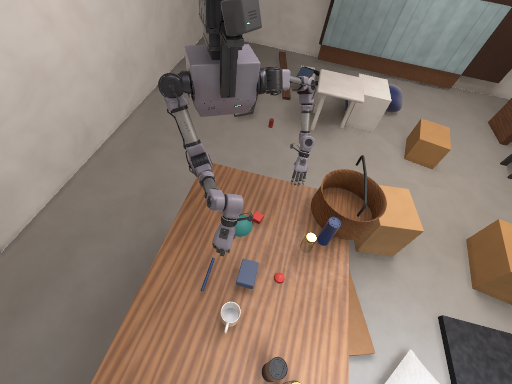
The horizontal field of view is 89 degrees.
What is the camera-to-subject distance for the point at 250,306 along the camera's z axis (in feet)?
4.239

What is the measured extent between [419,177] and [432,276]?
4.264 ft

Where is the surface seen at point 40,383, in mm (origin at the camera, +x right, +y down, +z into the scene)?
(-1338, 1189, 1614)

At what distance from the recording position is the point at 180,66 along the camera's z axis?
163.44 inches

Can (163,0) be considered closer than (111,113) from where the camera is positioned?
No

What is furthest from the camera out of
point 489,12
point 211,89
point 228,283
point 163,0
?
point 489,12

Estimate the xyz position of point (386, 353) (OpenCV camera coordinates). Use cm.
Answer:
(97.2, 120.3, 193.6)

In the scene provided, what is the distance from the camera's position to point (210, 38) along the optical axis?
3.136 ft

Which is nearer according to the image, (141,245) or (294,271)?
(294,271)

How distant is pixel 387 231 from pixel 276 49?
4187 millimetres

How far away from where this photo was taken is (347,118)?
3476 mm

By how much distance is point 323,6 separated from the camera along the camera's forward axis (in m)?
4.317

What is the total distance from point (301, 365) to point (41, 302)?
75.00 inches

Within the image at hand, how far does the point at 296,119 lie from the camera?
3.622 metres

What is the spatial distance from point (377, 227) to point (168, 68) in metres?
3.674

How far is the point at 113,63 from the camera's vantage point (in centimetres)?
278.1

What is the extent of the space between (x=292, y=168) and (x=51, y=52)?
2.413 meters

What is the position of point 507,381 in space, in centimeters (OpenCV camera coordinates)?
(179.8, 135.5, 185.8)

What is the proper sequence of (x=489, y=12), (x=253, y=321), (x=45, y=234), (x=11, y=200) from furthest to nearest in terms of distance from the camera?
(x=489, y=12)
(x=45, y=234)
(x=11, y=200)
(x=253, y=321)

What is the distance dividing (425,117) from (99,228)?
4.617m

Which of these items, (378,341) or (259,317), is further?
(378,341)

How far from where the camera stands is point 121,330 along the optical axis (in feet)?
3.830

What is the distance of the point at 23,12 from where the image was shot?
1802mm
